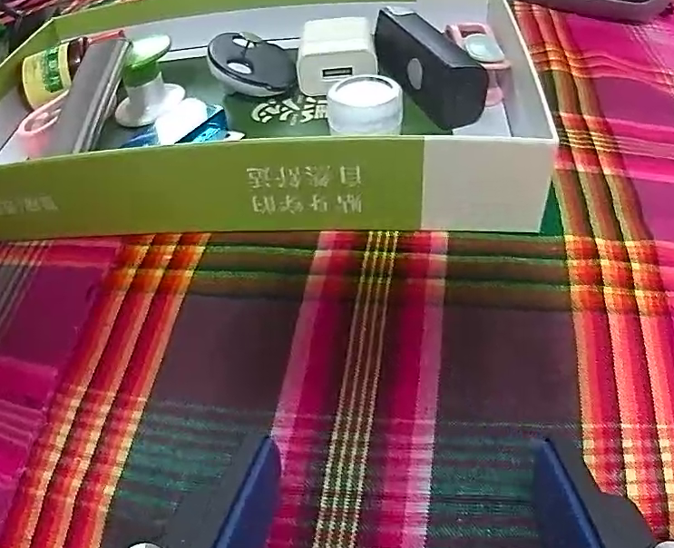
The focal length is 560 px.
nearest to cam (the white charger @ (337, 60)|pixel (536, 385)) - pixel (536, 385)
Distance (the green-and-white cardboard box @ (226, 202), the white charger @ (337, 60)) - 8.8 cm
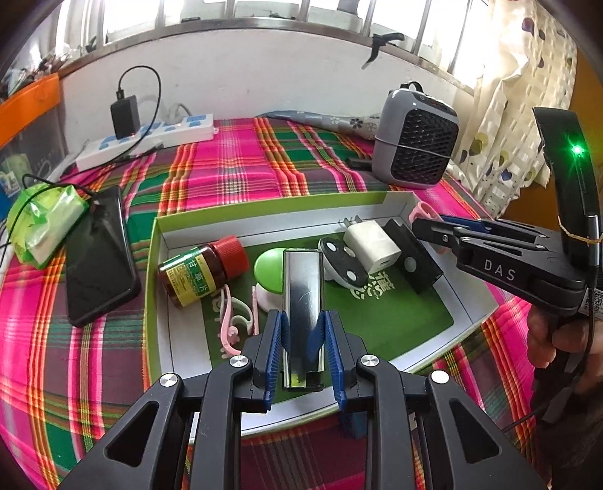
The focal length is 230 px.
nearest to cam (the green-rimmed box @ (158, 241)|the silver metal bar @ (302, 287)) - the silver metal bar
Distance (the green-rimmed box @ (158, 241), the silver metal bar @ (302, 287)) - 11.0 cm
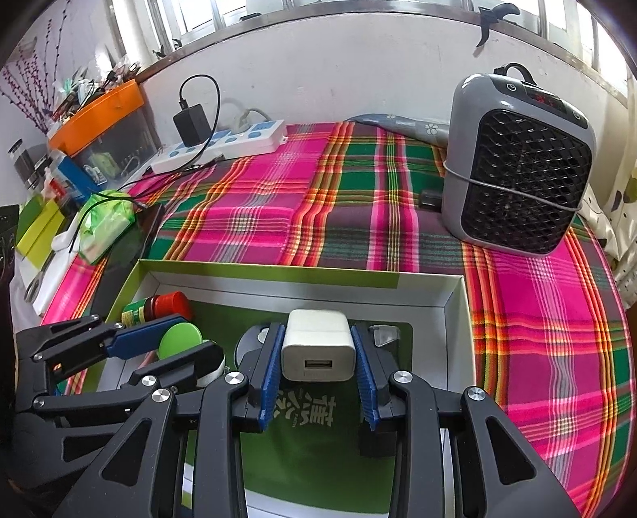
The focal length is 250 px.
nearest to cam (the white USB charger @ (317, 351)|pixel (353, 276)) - the white USB charger @ (317, 351)
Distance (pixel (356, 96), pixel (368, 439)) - 42.8 cm
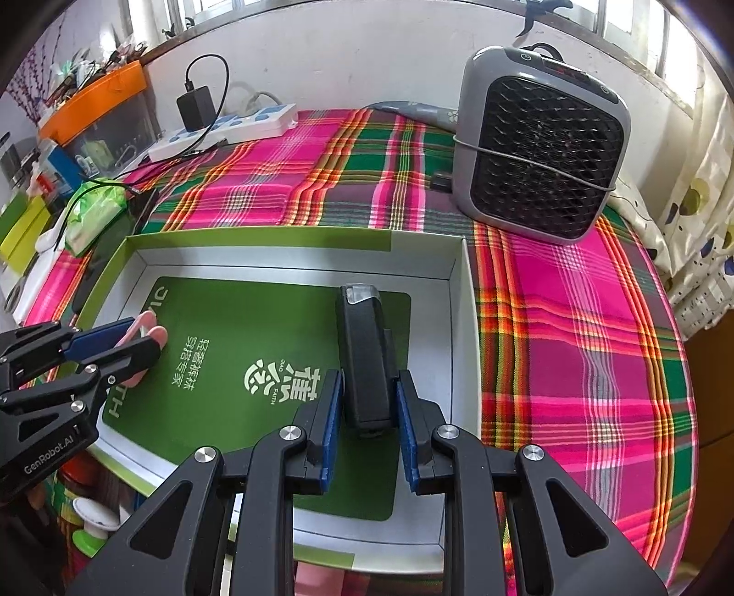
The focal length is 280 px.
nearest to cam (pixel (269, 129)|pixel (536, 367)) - pixel (536, 367)
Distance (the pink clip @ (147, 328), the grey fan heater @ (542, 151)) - 25.9 cm
